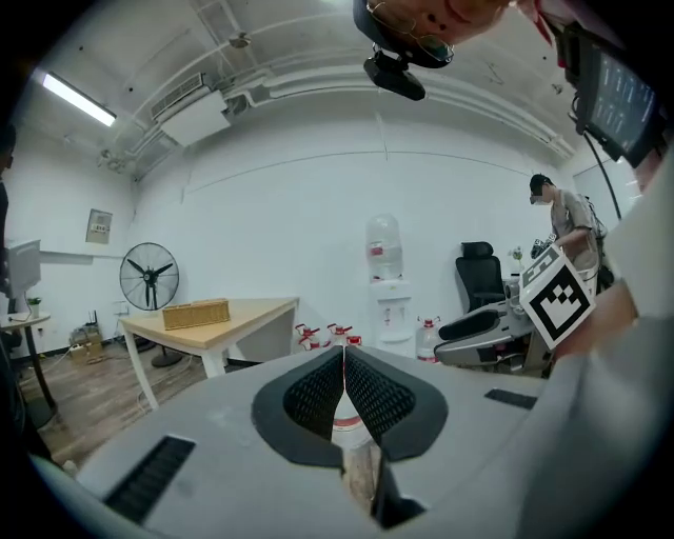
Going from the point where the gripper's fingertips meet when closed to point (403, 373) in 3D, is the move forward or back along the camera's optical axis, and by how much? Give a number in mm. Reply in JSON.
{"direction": "back", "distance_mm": 39}

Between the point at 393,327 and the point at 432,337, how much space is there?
33.6cm

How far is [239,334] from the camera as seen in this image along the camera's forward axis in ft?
1.847

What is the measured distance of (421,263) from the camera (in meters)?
1.289

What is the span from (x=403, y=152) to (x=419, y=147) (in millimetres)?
213

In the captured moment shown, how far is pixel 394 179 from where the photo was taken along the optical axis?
133.1 centimetres

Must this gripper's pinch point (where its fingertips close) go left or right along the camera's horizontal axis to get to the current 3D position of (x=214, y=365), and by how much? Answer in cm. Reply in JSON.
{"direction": "left", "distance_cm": 44.1}

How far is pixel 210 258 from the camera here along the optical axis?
1375 millimetres

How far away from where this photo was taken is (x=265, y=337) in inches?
52.75

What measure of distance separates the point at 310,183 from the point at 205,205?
1.247m

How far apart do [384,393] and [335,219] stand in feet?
4.467

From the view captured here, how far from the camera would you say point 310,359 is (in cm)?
9.2

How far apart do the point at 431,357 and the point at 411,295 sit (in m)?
0.512

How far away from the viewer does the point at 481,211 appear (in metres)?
1.287

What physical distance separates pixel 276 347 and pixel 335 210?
4.503 ft

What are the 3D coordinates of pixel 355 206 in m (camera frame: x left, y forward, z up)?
(-0.118, 1.331, 0.550)

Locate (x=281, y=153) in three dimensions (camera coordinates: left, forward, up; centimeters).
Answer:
(63.4, 139.6, 123.0)

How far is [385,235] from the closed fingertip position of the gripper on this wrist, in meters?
1.068

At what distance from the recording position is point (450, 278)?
4.183ft

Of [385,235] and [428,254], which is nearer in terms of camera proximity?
[385,235]

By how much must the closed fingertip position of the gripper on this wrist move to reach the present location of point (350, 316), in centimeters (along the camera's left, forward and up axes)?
(-6.1, 119.0, -33.9)

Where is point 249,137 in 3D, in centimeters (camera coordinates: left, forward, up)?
(112.7, 143.2, 161.0)

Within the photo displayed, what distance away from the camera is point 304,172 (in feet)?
4.495

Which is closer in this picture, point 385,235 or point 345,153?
point 385,235
